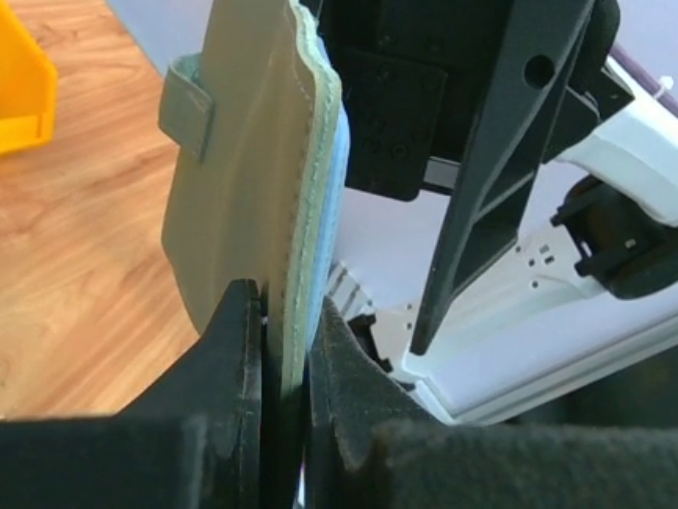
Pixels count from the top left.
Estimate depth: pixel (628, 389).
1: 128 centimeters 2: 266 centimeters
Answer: 2
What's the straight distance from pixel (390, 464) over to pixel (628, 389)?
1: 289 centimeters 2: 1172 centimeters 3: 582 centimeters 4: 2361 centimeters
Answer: 1
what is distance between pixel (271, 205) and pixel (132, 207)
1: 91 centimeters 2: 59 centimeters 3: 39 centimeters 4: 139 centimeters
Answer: 2
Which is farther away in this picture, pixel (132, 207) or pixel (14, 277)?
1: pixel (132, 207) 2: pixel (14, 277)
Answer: 1
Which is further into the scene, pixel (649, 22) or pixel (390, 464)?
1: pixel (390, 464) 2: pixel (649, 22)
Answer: 2
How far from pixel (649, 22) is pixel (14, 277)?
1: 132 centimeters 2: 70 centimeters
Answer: 2
